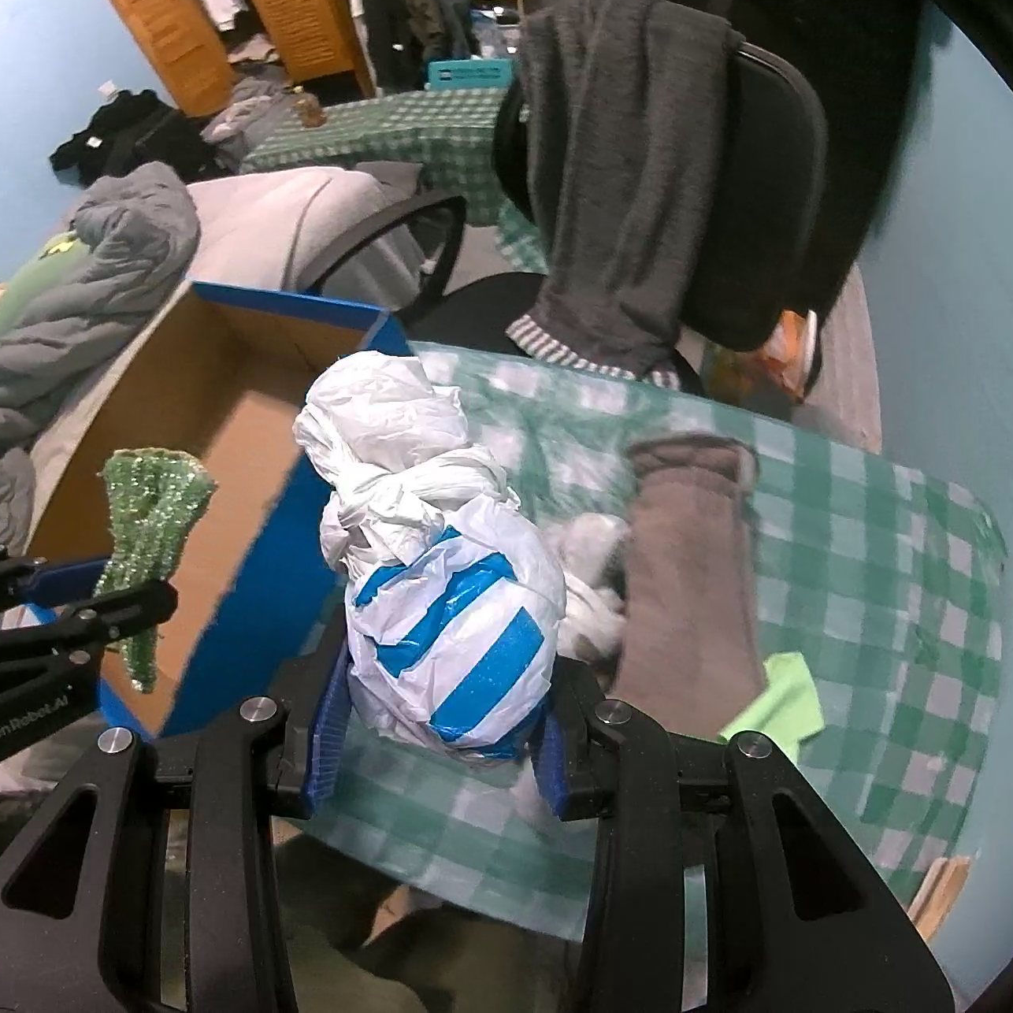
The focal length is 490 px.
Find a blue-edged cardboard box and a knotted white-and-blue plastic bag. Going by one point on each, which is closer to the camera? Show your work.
Blue-edged cardboard box: pixel (217, 381), depth ~ 42.6 cm
Knotted white-and-blue plastic bag: pixel (458, 588), depth ~ 8.9 cm
Compare the depths: 8.9 < 42.6
Answer: knotted white-and-blue plastic bag
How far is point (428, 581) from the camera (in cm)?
8.9
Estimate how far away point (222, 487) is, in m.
0.395
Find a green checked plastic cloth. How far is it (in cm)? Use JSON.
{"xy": [445, 129], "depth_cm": 115.9}
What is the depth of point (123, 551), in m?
0.173
